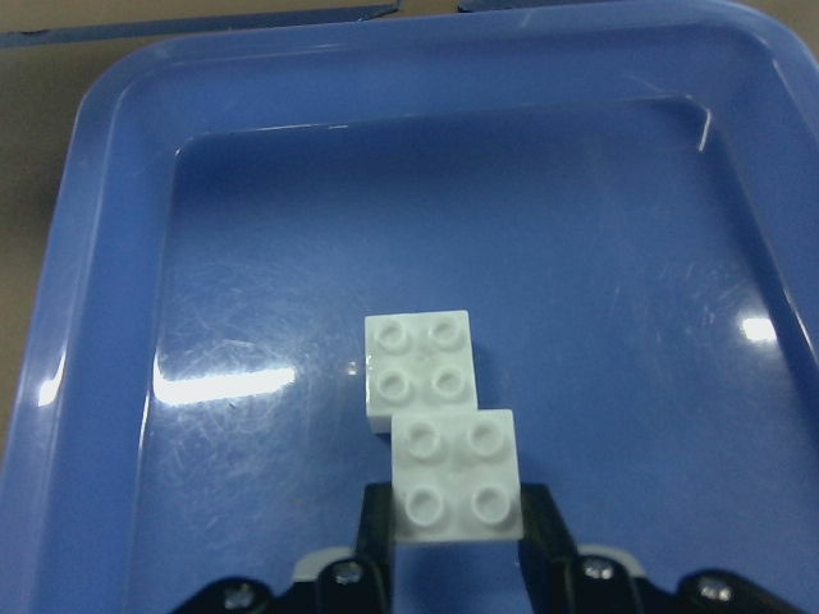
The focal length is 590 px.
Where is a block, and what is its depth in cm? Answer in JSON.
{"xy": [456, 482], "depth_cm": 14.6}
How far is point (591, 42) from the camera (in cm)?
22.7
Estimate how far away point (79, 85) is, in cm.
26.3
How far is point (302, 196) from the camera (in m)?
0.229
